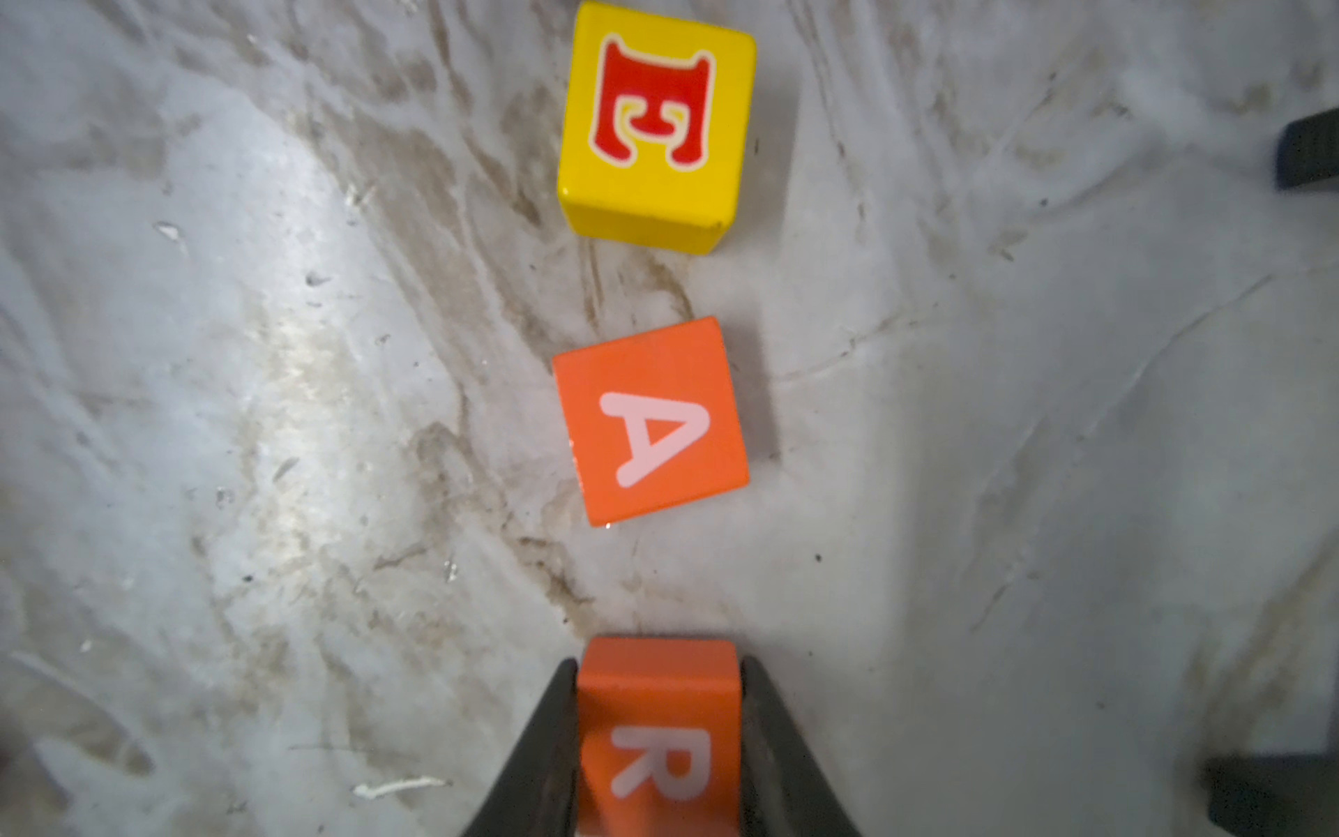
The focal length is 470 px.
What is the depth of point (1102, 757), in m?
0.11
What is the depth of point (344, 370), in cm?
9.1
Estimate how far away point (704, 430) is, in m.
0.08
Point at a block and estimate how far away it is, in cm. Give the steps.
Pixel: (662, 74)
Edges: (565, 116), (745, 143)
Apparent size = sqrt((745 - 565)^2 + (143 - 116)^2) = 182 px
True size ≈ 2.9 cm
Distance = focal length * true size / apparent size = 470 * 2.9 / 182 = 7.5 cm
